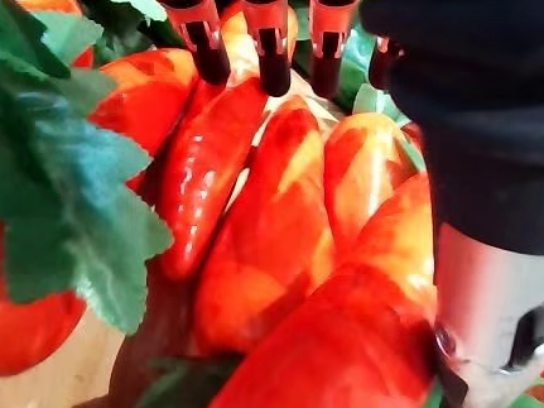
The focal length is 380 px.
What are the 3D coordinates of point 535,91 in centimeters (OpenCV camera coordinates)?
(3.5, -1.5, 4.8)

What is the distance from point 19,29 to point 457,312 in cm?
11.7

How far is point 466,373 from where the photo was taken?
0.084 meters

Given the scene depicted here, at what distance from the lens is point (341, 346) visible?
8.5cm

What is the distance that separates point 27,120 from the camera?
89mm

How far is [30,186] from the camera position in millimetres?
88

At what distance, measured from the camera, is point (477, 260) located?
0.223 ft

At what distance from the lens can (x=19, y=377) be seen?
3.95 inches

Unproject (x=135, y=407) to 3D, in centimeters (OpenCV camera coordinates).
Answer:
(-3.5, 5.2, 10.6)

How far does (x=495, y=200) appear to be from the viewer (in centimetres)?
5.9

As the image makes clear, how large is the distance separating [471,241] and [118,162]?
8.0 cm

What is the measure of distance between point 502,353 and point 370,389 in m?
0.028

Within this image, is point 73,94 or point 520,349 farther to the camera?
point 73,94

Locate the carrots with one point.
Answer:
(274, 236)

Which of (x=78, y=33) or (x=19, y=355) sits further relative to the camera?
(x=78, y=33)

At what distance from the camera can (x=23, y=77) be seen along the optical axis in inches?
3.66

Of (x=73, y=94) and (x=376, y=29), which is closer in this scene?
(x=376, y=29)

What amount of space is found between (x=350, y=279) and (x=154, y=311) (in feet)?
0.196
